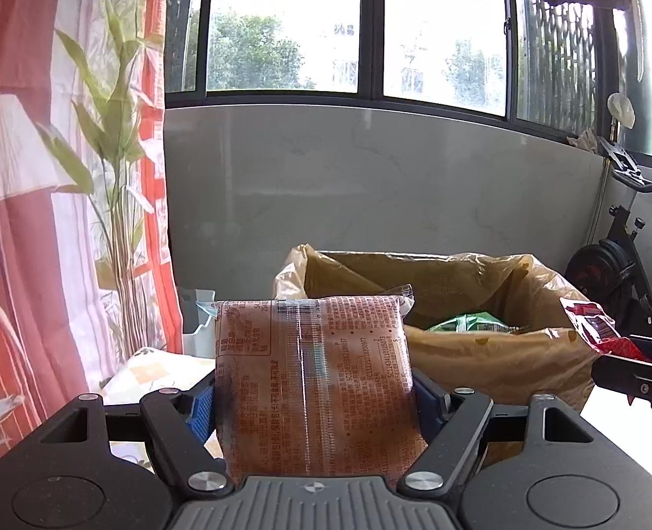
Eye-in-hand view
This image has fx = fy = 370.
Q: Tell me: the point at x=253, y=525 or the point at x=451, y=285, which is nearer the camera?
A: The point at x=253, y=525.
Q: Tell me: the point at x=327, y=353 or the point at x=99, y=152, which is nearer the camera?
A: The point at x=327, y=353.
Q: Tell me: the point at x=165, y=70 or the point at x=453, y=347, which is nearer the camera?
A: The point at x=453, y=347.
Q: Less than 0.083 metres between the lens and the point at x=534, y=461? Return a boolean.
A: True
